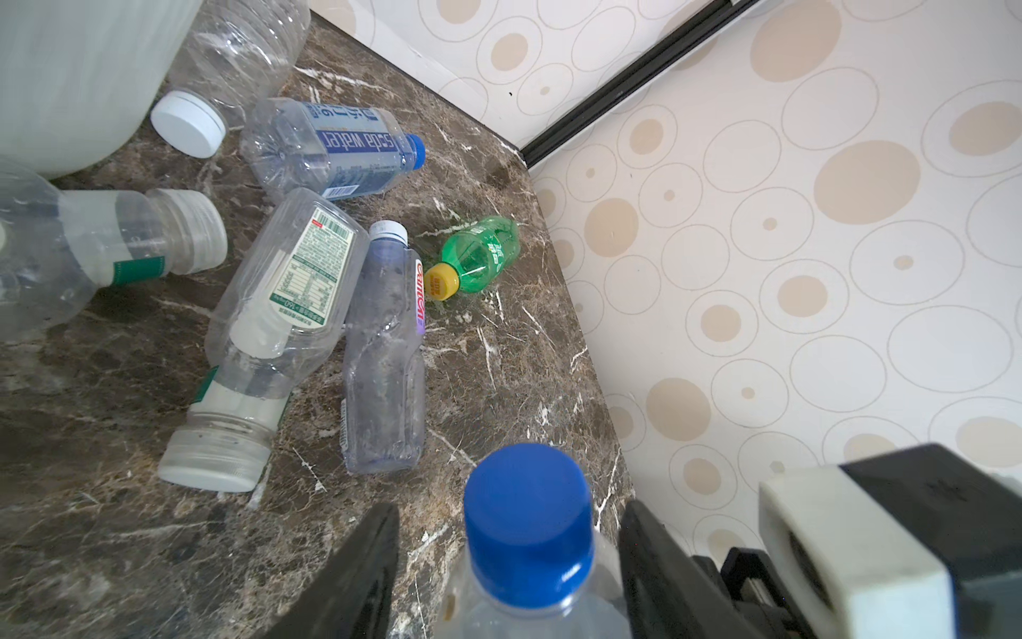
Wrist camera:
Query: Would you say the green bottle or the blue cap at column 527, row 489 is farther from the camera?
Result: The green bottle
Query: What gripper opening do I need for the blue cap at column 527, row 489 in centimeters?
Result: Approximately 2.7cm
